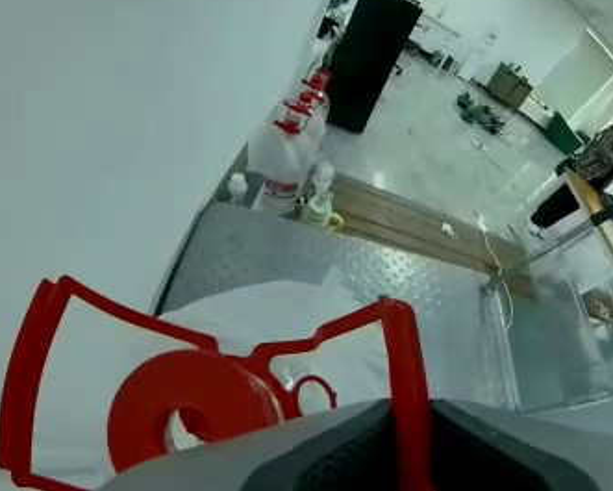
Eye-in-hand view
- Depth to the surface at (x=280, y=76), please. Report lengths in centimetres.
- Depth: 126 cm.
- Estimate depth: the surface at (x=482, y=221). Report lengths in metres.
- Estimated at 1.99 m.
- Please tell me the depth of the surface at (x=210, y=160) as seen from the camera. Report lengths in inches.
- It's about 34 in away.
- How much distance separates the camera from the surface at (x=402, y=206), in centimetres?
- About 166 cm.
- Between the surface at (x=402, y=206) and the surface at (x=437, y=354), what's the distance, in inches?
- My estimate is 44 in.
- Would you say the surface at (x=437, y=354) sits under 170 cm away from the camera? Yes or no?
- yes
